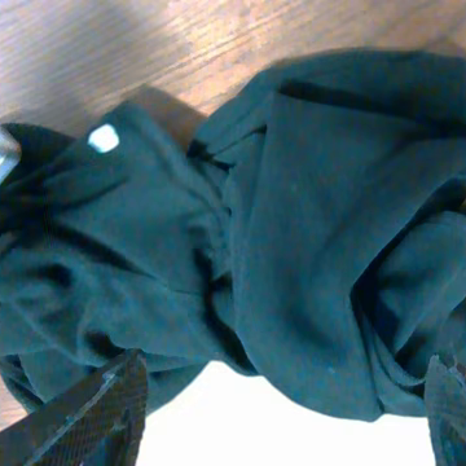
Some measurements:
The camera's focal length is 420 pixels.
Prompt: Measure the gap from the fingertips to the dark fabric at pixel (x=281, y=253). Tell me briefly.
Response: Looks like 13.0 centimetres.

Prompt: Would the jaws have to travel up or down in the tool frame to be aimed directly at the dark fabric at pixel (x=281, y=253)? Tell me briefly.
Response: Move down.

